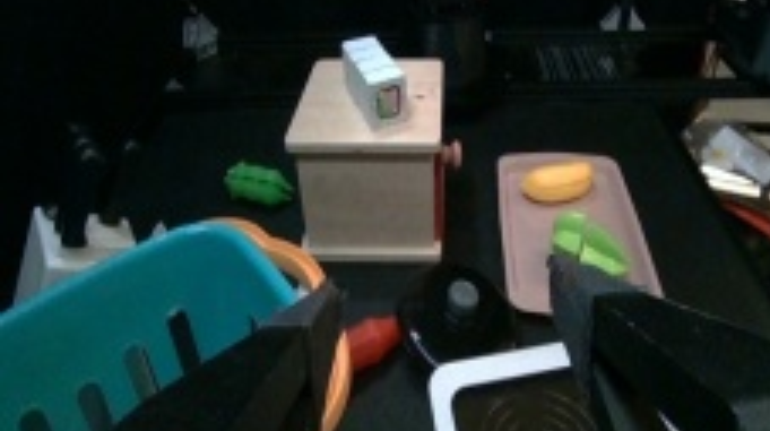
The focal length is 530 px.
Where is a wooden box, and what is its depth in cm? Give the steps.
Pixel: (368, 191)
Edges: (296, 159), (439, 159)
Size in pixels = 439 - 296 = 143 px
Real size: about 13.1 cm
Depth = focal length * real size / size in pixels = 530 * 13.1 / 143 = 48.6 cm
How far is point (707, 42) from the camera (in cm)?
87.6
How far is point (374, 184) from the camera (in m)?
0.502
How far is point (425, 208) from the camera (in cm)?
51.6
